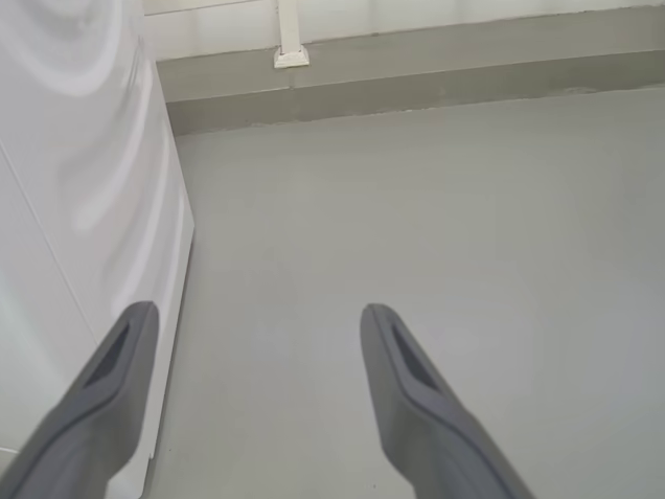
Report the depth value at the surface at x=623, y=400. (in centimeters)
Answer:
approx. 55.7 cm
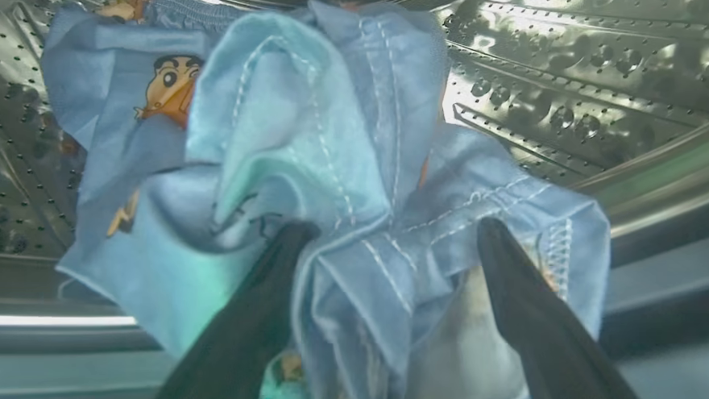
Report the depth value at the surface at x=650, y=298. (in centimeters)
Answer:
approx. 8.2 cm
